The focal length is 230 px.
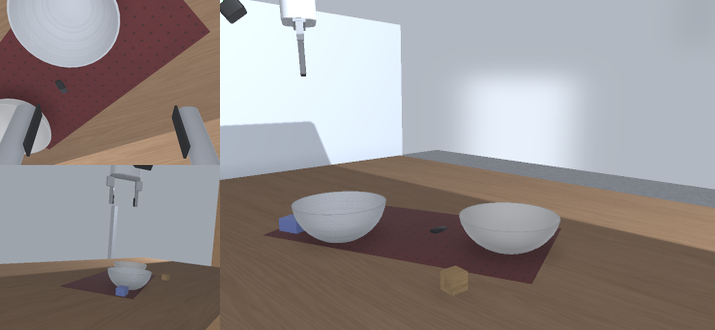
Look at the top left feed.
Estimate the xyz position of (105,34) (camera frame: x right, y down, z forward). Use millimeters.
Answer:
(-7, -77, 370)

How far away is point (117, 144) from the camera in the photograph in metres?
0.61

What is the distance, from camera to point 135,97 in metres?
0.50

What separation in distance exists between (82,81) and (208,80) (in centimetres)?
25.2

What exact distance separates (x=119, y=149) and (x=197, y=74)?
0.951 ft

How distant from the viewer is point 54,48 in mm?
387

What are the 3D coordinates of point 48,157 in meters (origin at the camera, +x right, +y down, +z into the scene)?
(-0.171, 0.211, 0.651)

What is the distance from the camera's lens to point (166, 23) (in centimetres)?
39.2

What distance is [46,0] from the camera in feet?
1.20

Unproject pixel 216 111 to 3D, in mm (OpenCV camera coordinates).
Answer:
(237, 65, 522)

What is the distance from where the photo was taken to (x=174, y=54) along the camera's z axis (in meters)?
0.43

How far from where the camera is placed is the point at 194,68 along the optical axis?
45.0 cm

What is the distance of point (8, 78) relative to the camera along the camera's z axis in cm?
47.3

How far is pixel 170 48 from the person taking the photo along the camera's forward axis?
422 millimetres

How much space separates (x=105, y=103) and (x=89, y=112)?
1.90 inches

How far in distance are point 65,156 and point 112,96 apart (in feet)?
0.86

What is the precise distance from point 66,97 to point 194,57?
0.895ft
